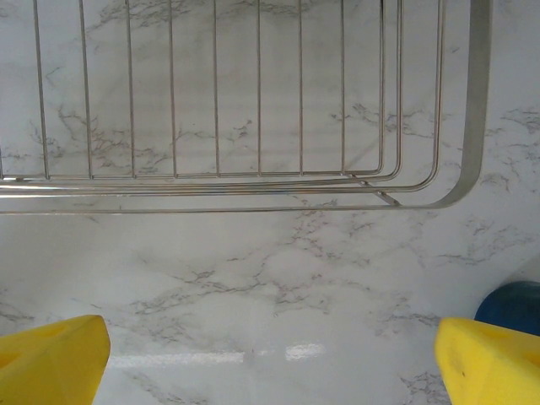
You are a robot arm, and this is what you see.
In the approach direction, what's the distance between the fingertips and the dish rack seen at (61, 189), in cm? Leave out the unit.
16.8
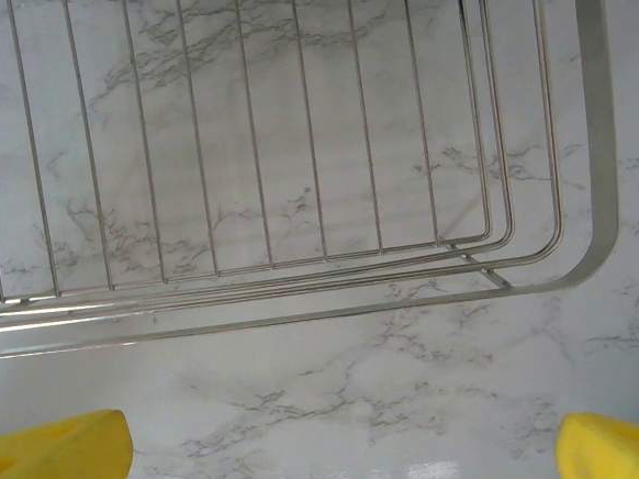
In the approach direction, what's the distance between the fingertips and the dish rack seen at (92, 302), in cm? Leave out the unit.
15.8
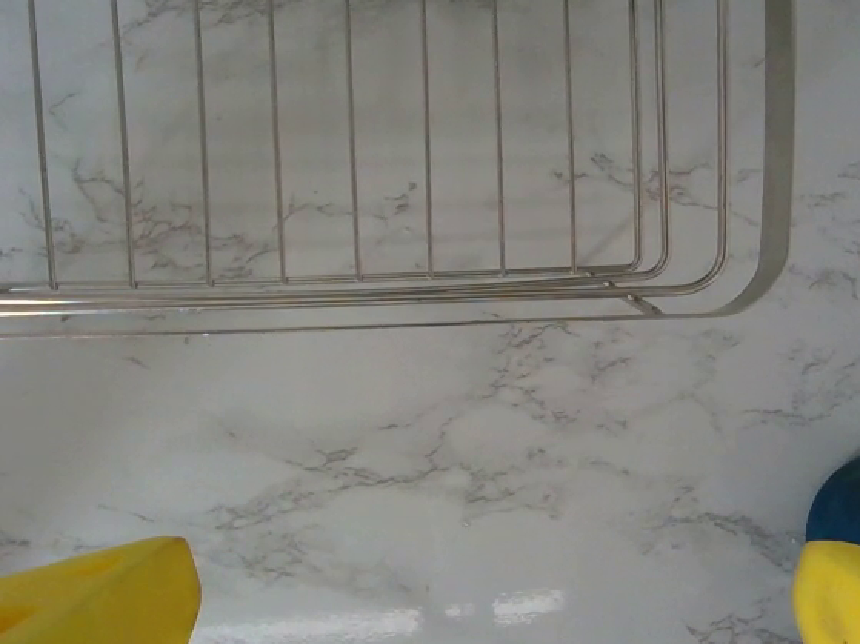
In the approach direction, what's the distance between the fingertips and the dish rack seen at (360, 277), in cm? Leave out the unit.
18.8
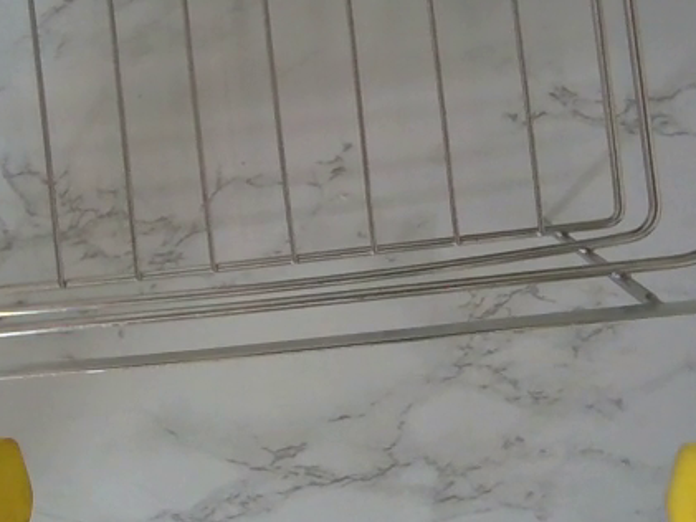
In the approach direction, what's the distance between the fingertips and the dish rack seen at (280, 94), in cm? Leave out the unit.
19.3
